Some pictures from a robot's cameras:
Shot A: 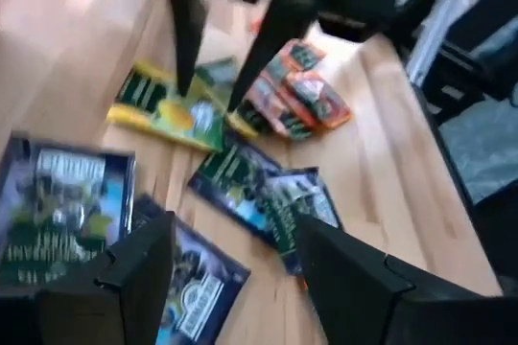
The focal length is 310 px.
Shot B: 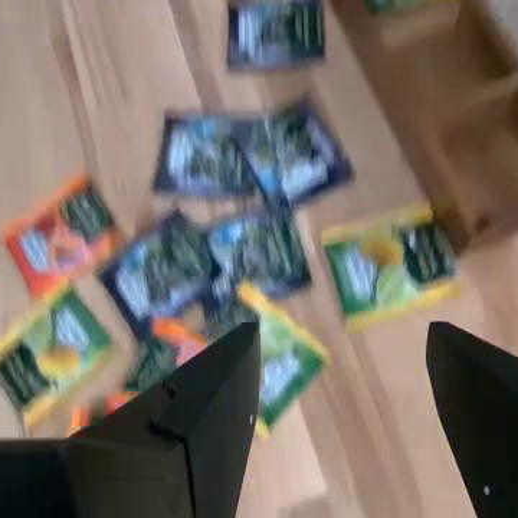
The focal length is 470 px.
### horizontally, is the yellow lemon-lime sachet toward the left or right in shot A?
left

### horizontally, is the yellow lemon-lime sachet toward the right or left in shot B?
right

